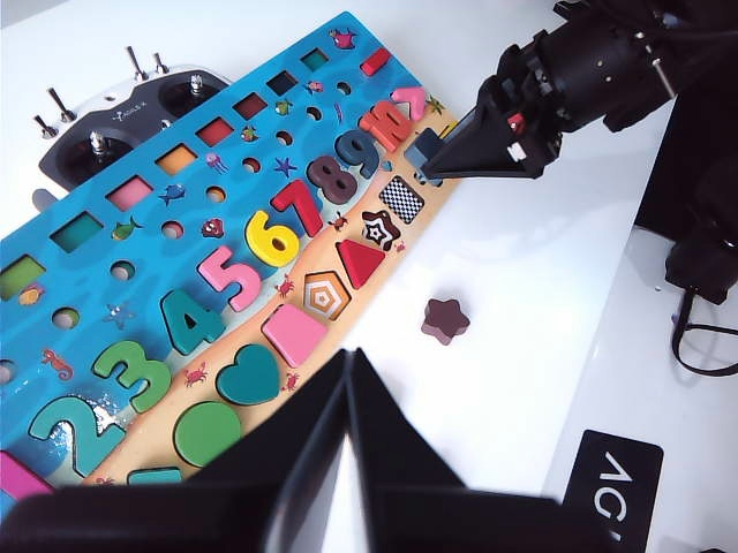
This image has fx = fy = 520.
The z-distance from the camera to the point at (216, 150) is 14.0 in.
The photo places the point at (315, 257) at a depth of 14.2 in.
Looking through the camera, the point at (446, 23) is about 22.5 in away.
